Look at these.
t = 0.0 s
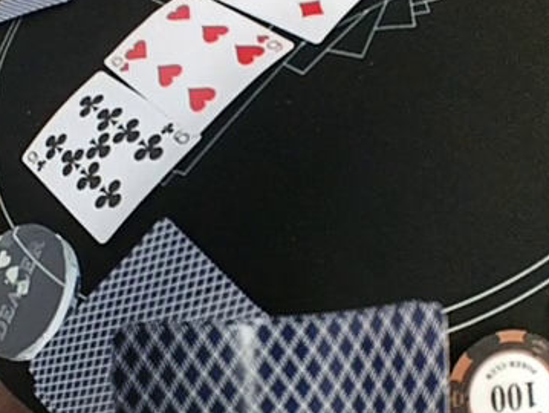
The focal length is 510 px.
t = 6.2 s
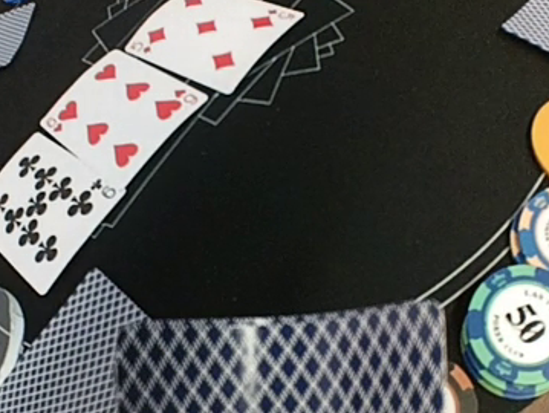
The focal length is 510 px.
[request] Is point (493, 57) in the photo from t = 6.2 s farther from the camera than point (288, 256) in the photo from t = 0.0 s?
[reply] yep
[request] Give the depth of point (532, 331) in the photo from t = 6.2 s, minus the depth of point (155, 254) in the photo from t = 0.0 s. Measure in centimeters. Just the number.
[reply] -4.7
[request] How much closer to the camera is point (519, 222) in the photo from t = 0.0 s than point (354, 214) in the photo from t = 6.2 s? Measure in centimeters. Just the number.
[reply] 3.1
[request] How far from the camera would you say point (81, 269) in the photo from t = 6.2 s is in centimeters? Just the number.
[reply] 21.2
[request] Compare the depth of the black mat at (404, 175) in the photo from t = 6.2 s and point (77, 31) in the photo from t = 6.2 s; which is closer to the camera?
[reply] black mat at (404, 175) in the photo from t = 6.2 s
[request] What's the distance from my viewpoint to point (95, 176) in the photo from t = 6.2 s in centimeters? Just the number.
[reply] 23.5
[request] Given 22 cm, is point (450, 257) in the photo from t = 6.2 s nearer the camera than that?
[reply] yep
